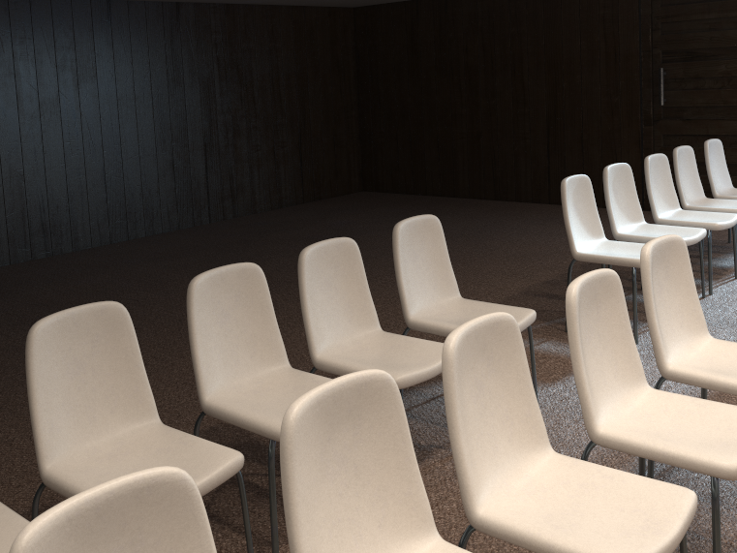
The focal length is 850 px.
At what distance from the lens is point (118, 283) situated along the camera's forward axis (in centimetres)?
688

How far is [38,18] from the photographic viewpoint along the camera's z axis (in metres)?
7.62

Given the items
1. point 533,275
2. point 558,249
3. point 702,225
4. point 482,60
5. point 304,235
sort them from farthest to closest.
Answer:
point 482,60
point 304,235
point 558,249
point 533,275
point 702,225

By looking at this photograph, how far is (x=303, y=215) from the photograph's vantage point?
9727 mm

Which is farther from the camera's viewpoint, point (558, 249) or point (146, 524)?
point (558, 249)

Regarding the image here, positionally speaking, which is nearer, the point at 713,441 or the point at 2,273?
the point at 713,441

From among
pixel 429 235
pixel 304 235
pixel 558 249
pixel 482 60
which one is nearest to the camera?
pixel 429 235

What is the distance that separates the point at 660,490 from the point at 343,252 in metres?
1.70

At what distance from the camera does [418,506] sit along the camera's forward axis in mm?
2113

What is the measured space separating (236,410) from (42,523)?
5.03 feet

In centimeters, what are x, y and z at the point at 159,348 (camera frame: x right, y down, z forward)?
(-127, 43, 519)

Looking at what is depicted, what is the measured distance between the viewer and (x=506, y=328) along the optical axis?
2458mm

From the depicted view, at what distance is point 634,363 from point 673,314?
52 cm

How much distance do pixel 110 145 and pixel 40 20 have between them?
4.62 ft

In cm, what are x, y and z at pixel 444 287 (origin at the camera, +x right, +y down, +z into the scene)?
(36, 5, 415)

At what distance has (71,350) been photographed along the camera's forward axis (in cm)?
269

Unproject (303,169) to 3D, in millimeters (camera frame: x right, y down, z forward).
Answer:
(-812, -1331, 10533)

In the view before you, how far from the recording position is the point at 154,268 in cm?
735

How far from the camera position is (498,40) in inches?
378

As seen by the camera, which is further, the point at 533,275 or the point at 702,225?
the point at 533,275

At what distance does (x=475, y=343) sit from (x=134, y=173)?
274 inches

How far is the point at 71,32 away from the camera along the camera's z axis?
7.89 metres

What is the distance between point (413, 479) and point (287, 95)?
28.1 ft
